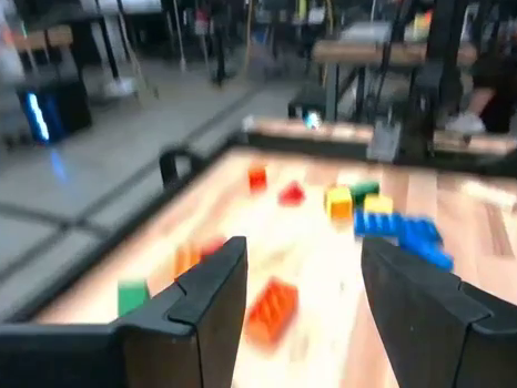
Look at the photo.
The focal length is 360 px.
Query: The gripper tips — how far from the orange block at 273,309? Answer in a sentence.
Result: The gap is 265 millimeters.
Query: How far left or right of the fingertips is the yellow block at 376,203? Tell me briefly.
Result: For the yellow block at 376,203: 141 millimeters right.
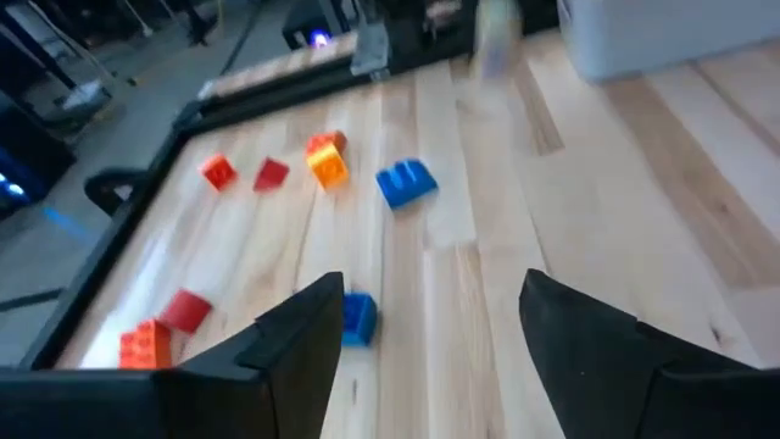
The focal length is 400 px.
Query: The gripper tips — how far from the blue-topped block at 405,181? Answer in a sentence.
Result: The gap is 248 millimeters.
Query: How far left or right of the fingertips is the orange block at 334,138? Tell me briefly.
Result: For the orange block at 334,138: 77 millimeters left.
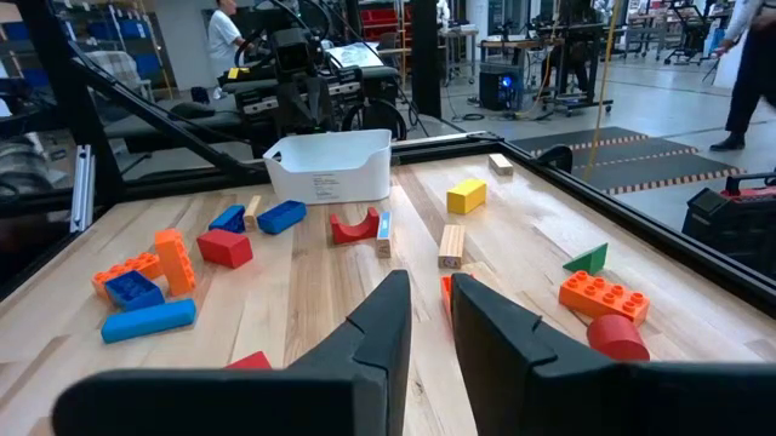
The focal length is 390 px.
Query: The gripper tips — how far from the red block at 224,246? Answer in a sentence.
Result: The gap is 399 millimeters.
